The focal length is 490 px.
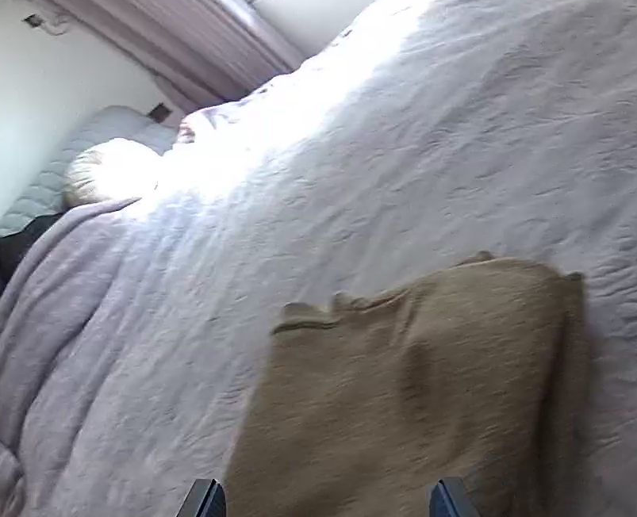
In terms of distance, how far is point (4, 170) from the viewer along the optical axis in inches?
65.31

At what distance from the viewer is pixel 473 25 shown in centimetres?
64.8

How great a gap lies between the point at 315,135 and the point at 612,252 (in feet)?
2.189

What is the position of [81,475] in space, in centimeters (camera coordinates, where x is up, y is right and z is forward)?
(-32.1, -37.7, 64.4)

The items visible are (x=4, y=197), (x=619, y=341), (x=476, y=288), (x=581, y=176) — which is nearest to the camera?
(x=619, y=341)

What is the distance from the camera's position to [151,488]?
0.428 m

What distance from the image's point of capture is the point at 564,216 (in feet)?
0.895

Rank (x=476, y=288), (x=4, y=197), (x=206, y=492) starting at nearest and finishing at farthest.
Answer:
(x=206, y=492) < (x=476, y=288) < (x=4, y=197)

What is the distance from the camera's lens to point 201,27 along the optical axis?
2056 millimetres

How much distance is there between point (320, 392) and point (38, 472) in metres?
0.827

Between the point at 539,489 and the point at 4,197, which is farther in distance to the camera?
the point at 4,197

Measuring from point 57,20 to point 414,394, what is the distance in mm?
2707

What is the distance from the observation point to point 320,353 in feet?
0.967

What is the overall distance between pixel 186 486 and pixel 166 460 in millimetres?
74

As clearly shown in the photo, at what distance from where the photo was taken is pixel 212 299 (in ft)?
2.246

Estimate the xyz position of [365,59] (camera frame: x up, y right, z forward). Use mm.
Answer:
(441, 98, 1009)

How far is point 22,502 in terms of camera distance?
0.790 m

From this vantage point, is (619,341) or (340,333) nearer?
(619,341)

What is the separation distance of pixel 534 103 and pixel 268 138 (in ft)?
2.743

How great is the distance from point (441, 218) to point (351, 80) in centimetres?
66.6

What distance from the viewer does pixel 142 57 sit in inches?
90.96

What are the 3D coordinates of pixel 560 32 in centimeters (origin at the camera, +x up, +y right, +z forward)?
(24.5, 23.9, 42.1)

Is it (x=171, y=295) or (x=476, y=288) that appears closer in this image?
(x=476, y=288)
